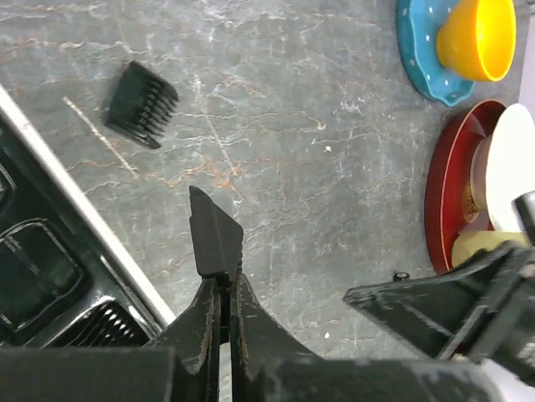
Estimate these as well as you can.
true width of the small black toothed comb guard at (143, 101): 4 centimeters
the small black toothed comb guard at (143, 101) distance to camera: 26 centimeters
